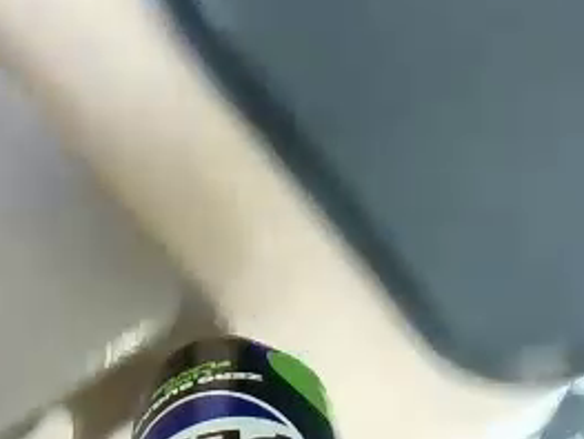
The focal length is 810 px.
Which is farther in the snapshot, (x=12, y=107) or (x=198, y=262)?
(x=198, y=262)

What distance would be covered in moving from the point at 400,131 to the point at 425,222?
1.50 inches

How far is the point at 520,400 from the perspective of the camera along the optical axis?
13.55 inches

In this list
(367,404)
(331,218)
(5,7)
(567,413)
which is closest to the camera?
(5,7)

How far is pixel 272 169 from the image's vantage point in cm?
29.9

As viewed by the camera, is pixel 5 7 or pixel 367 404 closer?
pixel 5 7

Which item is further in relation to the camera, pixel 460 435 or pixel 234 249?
pixel 460 435

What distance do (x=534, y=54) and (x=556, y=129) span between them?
31 mm

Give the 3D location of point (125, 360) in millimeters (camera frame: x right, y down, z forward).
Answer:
(-71, 60, 333)

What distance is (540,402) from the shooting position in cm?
34.5

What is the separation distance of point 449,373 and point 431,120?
115 mm

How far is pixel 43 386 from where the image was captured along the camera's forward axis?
34.0cm

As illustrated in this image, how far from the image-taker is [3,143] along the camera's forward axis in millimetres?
290

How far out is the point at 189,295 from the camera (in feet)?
1.05

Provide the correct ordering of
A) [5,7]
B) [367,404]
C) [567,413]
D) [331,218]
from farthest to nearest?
[567,413], [367,404], [331,218], [5,7]

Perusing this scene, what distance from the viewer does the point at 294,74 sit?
11.07 inches

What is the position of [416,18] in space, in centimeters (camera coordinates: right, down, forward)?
(4.4, -7.0, 27.3)

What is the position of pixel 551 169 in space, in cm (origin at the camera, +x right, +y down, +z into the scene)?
(9.9, -2.1, 29.8)

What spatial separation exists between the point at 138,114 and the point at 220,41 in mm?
41

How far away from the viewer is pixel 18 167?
0.29 metres

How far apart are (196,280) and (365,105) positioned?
0.319 ft

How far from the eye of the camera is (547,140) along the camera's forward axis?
0.29m

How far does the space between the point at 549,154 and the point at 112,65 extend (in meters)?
0.16
